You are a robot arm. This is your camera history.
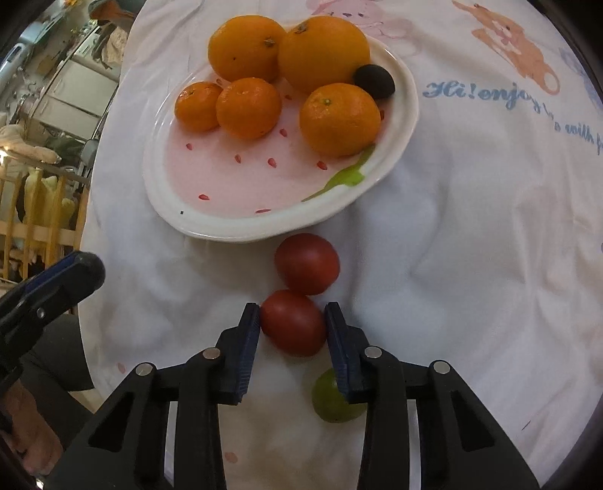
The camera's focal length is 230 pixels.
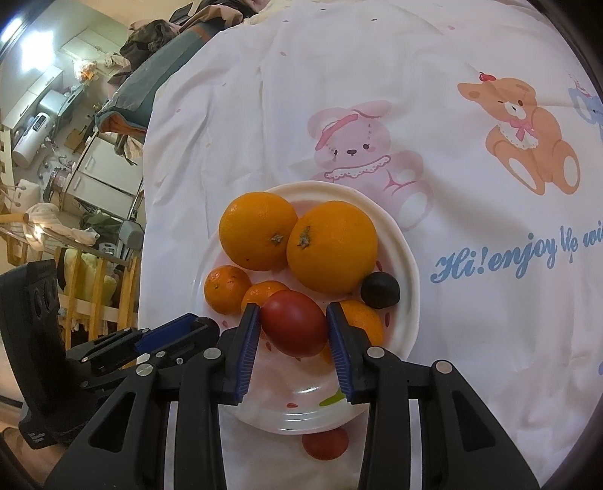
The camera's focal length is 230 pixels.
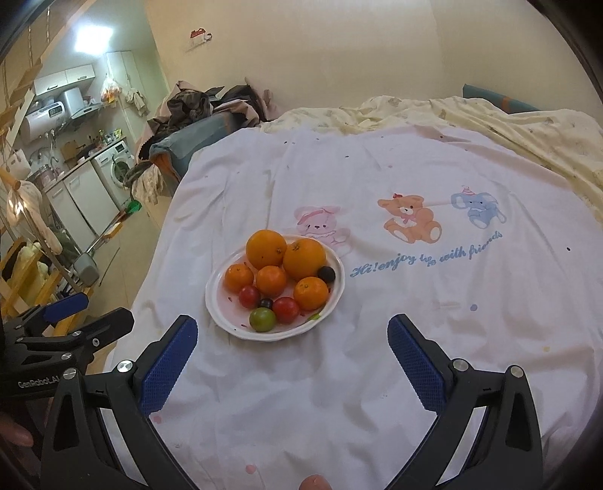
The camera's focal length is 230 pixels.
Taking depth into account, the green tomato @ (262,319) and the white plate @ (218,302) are 8.3 cm apart.
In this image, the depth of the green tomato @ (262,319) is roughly 27.0 cm.
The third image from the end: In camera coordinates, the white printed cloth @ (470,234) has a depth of 9.2 cm.
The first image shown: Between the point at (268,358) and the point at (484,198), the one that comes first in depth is the point at (484,198).
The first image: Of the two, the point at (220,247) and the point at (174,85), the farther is the point at (174,85).
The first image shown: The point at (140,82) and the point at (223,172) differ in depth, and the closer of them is the point at (223,172).
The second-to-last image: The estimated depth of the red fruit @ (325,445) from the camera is 11.5 cm.
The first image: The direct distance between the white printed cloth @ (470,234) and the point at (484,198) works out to 2.2 cm.
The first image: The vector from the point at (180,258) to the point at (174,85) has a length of 18.2 cm.
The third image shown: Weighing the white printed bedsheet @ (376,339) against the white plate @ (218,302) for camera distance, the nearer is the white printed bedsheet.
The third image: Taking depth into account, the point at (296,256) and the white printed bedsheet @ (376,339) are 15.2 cm apart.
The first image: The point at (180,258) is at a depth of 14.9 cm.
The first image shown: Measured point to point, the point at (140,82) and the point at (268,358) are 33.1 cm apart.
